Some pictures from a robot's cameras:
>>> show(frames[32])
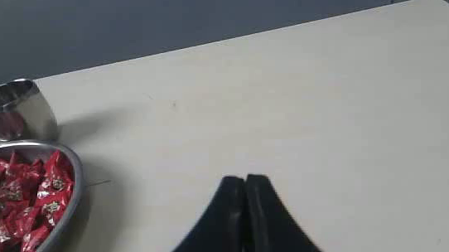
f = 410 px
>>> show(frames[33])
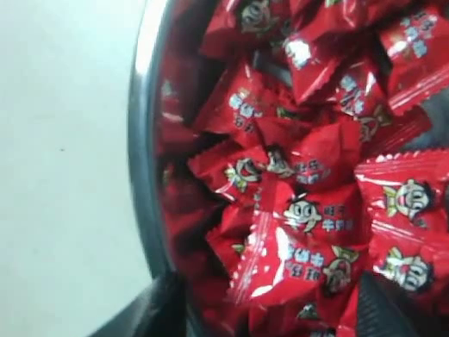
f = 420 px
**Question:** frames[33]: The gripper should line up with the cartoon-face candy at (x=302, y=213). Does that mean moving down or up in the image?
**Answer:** up

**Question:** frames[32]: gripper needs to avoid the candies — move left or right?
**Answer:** right

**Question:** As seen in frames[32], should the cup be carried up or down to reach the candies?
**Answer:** down

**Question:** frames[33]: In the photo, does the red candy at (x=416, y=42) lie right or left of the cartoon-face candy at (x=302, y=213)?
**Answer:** right

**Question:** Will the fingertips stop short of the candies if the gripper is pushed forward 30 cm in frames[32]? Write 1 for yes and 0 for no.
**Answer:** 0

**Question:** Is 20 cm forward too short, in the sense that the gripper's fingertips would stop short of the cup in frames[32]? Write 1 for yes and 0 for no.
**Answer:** 1

